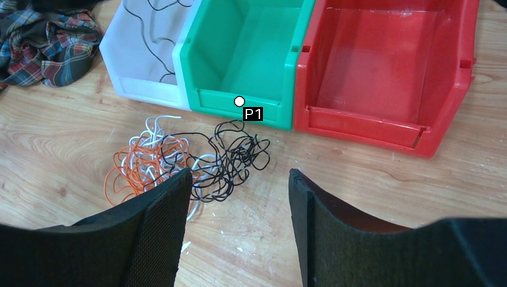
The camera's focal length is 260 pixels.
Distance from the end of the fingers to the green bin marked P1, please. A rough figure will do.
Approximately 13 centimetres.
